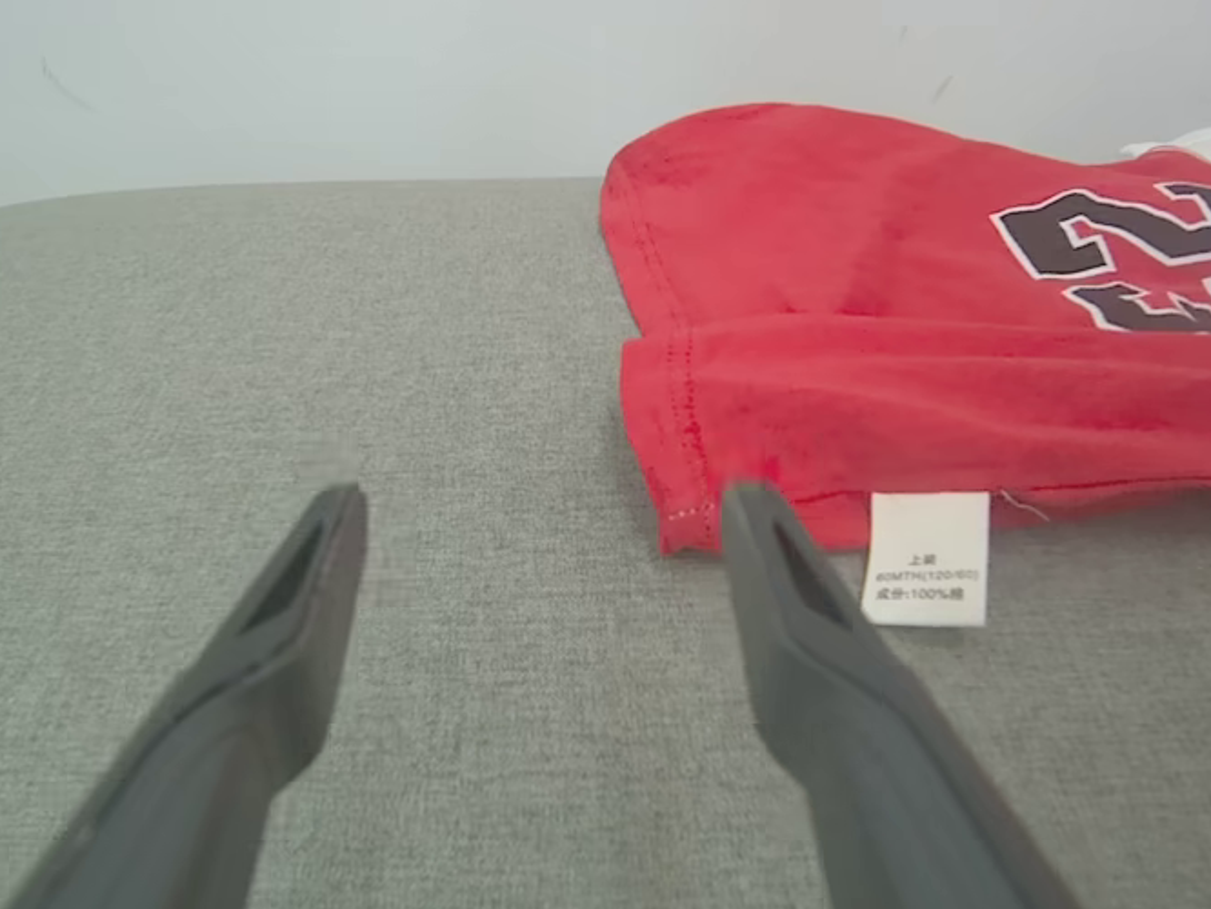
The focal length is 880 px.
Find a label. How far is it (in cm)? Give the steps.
Location: (924, 560)
Edge pixels: (922, 625), (926, 494)
Span in the image = √((926 − 922)² + (625 − 494)²) = 131 px
Actual span ≈ 3.1 cm
Depth = focal length × actual span ÷ span in the image = 880 × 3.1 ÷ 131 = 20.8 cm
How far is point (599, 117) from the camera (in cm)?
58.6
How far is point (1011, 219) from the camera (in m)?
0.316
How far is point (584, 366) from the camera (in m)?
0.275
